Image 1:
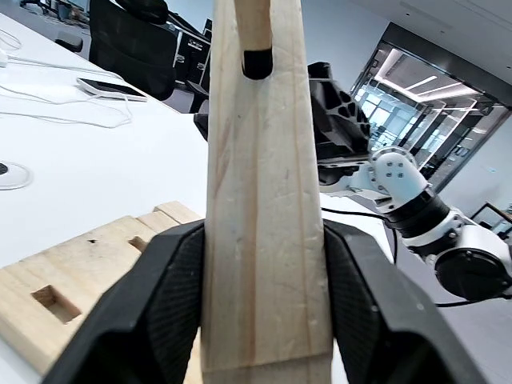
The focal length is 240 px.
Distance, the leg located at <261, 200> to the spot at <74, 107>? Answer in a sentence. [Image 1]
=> Going straight from the leg located at <261, 200> to the spot at <74, 107> covers 22 in.
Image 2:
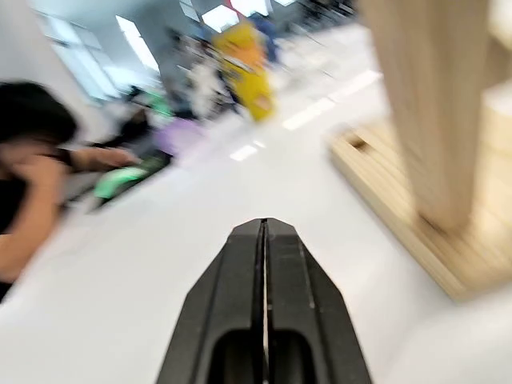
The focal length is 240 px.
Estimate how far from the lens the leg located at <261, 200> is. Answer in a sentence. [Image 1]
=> The camera is separated from the leg located at <261, 200> by 3 in.
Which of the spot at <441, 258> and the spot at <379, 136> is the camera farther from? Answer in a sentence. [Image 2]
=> Out of the spot at <441, 258> and the spot at <379, 136>, the one further from the camera is the spot at <379, 136>.
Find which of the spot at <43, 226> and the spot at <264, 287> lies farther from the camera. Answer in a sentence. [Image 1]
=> For the spot at <43, 226> versus the spot at <264, 287>, the deeper object is the spot at <43, 226>.
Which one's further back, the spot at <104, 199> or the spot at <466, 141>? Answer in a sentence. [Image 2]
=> When the spot at <104, 199> and the spot at <466, 141> are compared by camera distance, the farther is the spot at <104, 199>.
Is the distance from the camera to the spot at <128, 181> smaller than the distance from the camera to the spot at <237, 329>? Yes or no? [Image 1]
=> No
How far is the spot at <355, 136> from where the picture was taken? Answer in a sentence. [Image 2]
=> The estimated depth of the spot at <355, 136> from the camera is 11 in.
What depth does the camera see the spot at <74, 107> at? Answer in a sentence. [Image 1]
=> The distance from the camera to the spot at <74, 107> comes out to 19 in.
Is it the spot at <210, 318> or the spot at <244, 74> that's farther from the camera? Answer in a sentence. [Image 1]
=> Of the spot at <210, 318> and the spot at <244, 74>, the one farther from the camera is the spot at <244, 74>.
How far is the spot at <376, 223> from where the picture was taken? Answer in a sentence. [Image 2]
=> Relative to the camera, the spot at <376, 223> sits at a depth of 8 in.
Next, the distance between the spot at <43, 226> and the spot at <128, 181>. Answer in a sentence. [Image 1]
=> The estimated distance from the spot at <128, 181> to the spot at <43, 226> is 5 in.
